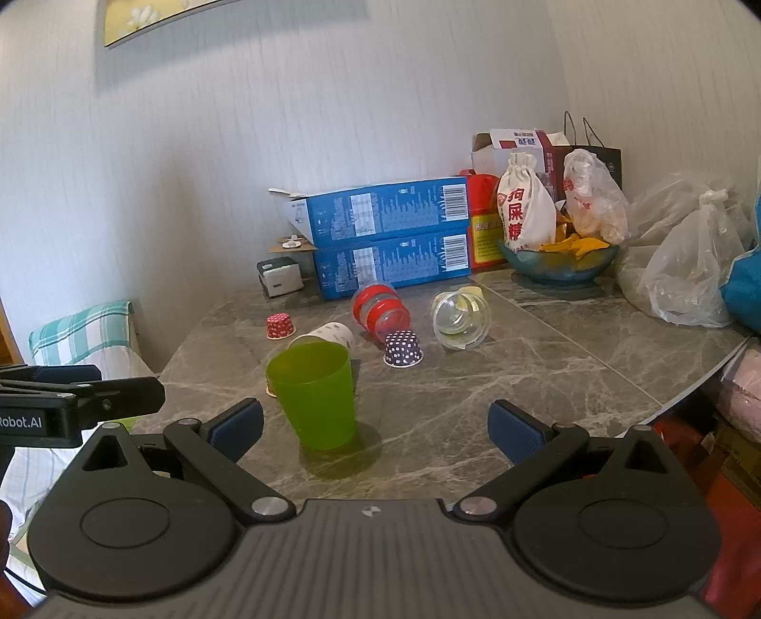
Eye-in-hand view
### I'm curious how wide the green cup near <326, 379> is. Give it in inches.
2.5

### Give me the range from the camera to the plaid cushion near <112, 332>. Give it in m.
0.766

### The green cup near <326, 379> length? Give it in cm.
9.9

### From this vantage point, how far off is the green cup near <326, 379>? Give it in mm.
275

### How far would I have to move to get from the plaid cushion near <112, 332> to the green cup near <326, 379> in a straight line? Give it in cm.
83.0

